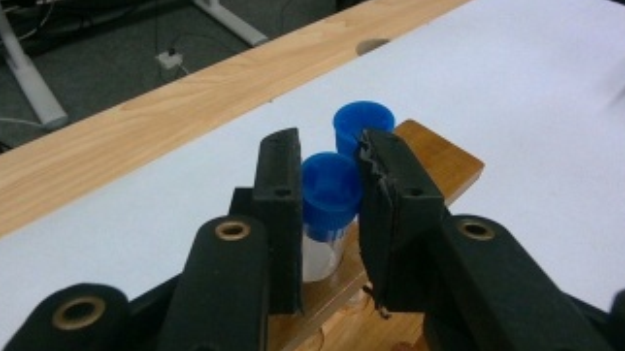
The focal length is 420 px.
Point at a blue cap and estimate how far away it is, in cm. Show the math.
Location: (330, 177)
Endpoints: (330, 152), (334, 231)
Span in pixels = √((334 − 330)² + (231 − 152)²) = 79 px
Actual span ≈ 1.8 cm
Depth = focal length × actual span / span in pixels = 420 × 1.8 / 79 = 9.6 cm
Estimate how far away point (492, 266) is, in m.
0.062
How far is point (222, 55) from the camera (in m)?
1.529
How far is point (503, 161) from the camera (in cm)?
27.8
